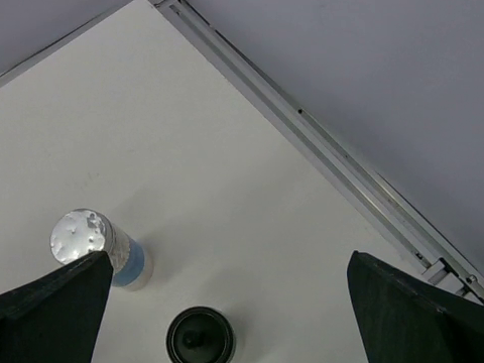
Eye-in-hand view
Horizontal alignment with the black-capped bottle at (200,340) requires moving which way, left or right?
Left.

What is the distance between the camera and the black-capped bottle at (200,340)?
349 millimeters.

